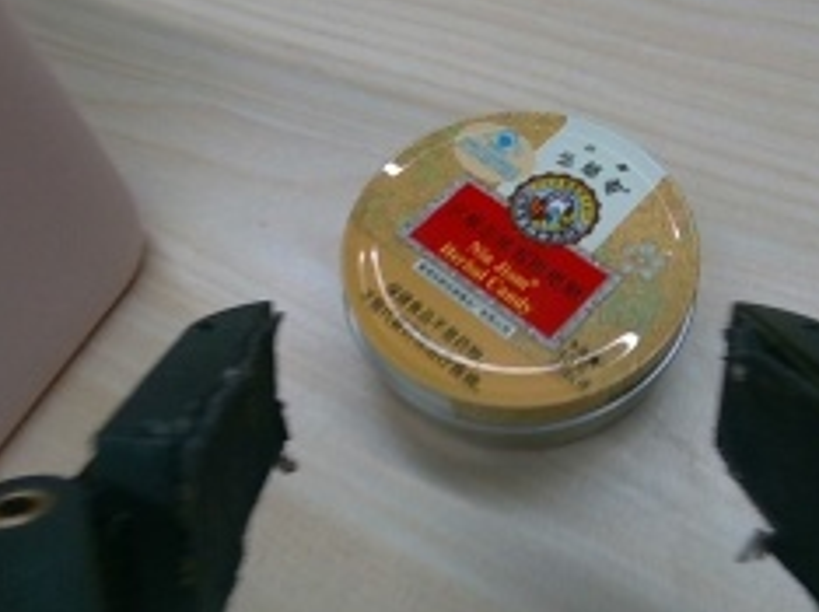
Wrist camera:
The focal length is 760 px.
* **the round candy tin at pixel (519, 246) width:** 2.6 in
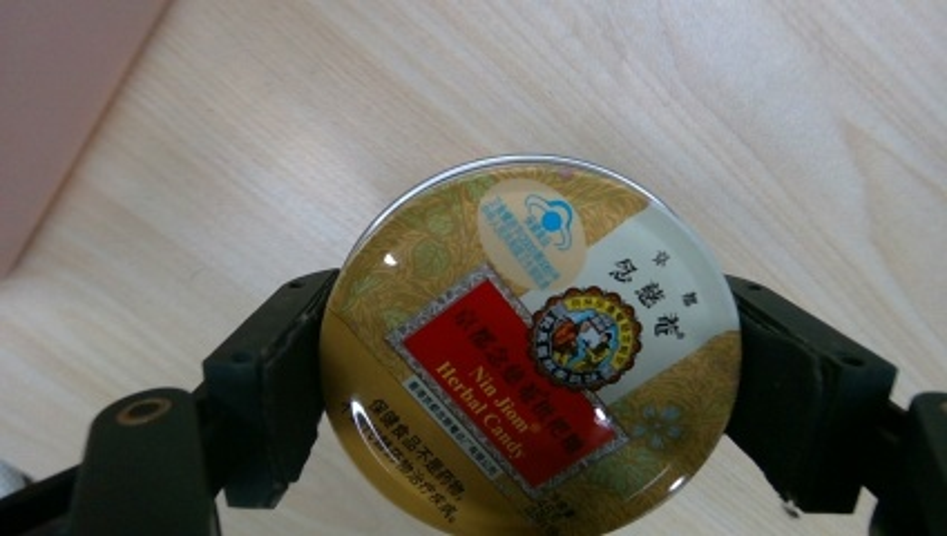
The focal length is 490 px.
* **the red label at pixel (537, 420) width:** 0.5 in
